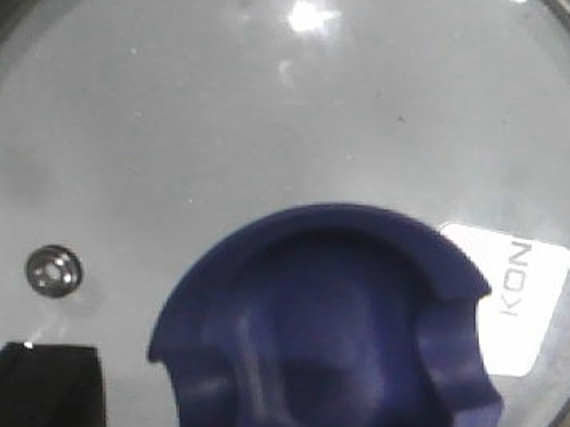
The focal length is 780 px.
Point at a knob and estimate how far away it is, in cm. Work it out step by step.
Position in the image: (325, 368)
Opposite edges: (176, 405), (477, 336)
Span in the image = sqrt((477 - 176)**2 + (405 - 336)**2) = 309 px
Actual span ~ 5.1 cm
Depth = focal length * actual span / span in the image = 780 * 5.1 / 309 = 12.9 cm
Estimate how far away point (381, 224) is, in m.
0.128
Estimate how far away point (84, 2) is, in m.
0.162
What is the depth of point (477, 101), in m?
0.181
